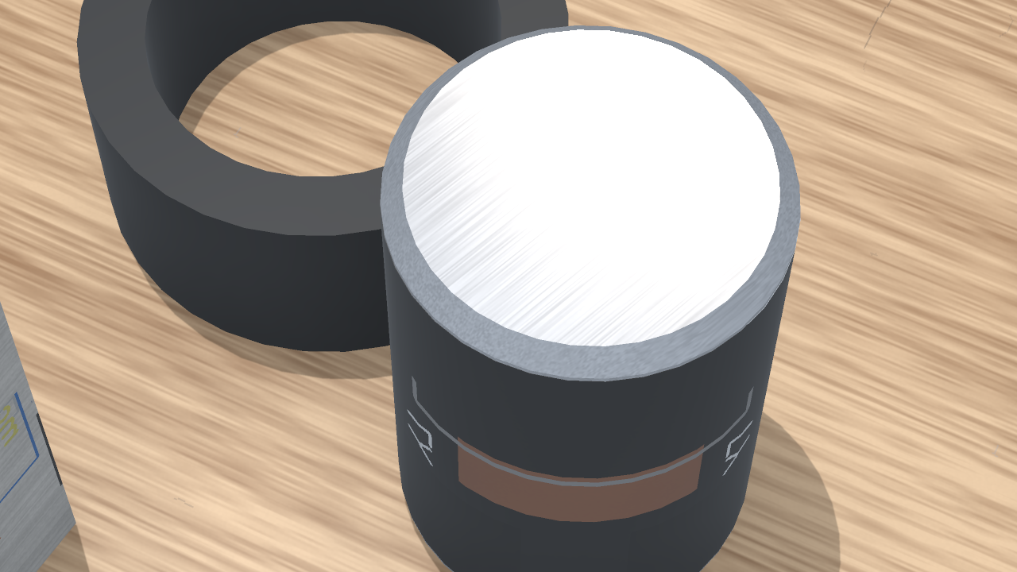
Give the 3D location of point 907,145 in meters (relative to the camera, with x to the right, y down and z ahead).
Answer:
(0.092, -0.032, 0.563)

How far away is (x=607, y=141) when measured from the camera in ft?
1.411

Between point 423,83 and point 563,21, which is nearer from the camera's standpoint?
point 563,21

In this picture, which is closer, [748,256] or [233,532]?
[748,256]

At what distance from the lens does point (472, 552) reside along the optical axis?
1.594 ft

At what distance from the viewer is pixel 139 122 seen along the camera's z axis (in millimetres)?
506

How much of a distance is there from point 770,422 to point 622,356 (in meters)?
0.123

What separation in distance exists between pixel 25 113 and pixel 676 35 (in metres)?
0.154

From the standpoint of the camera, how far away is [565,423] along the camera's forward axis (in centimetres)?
42.4

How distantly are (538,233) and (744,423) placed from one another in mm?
64

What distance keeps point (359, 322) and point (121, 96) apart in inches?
2.74

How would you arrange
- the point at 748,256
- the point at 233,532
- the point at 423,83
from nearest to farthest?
the point at 748,256
the point at 233,532
the point at 423,83

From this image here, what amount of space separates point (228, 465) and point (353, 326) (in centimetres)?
4.0

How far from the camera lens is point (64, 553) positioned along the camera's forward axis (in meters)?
0.509

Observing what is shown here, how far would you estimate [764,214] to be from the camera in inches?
16.62

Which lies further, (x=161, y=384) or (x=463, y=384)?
(x=161, y=384)

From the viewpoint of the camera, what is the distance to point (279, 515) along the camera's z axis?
0.514 meters

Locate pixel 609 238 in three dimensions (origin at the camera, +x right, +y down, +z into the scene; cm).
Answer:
(1.7, -0.8, 42.0)

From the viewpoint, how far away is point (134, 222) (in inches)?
20.71

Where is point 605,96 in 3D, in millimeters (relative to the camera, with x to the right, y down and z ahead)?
(17, -34, 435)

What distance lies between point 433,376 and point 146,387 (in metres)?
0.115

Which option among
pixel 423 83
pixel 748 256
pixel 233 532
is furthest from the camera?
pixel 423 83

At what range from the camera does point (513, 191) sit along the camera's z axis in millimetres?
424
